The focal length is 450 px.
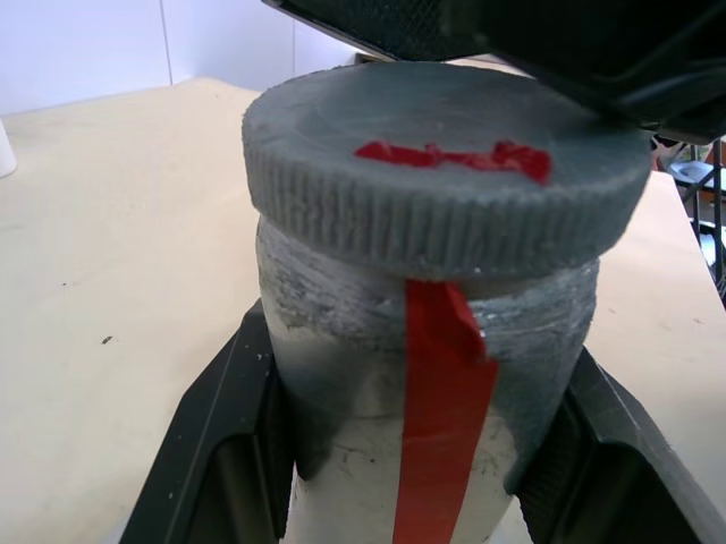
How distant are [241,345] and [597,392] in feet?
0.173

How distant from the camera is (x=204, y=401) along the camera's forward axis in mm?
61

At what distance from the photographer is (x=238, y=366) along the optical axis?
66 millimetres

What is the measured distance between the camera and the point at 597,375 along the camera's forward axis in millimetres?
66

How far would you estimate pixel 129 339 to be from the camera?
0.229 meters

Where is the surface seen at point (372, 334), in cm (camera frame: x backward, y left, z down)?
(-5.4, -0.1, 0.7)

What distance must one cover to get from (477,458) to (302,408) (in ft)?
0.082

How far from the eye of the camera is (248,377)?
0.210ft

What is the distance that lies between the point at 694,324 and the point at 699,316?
0.012 meters

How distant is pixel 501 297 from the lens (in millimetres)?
54

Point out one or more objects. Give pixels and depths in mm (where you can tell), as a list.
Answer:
- lid (441, 170)
- jar (387, 476): 62 mm

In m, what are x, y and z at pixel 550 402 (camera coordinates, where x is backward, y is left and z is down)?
(-0.061, -0.026, 0.018)

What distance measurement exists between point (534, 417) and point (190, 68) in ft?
2.651

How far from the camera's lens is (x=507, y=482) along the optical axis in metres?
0.067

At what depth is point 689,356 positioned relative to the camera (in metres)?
0.256
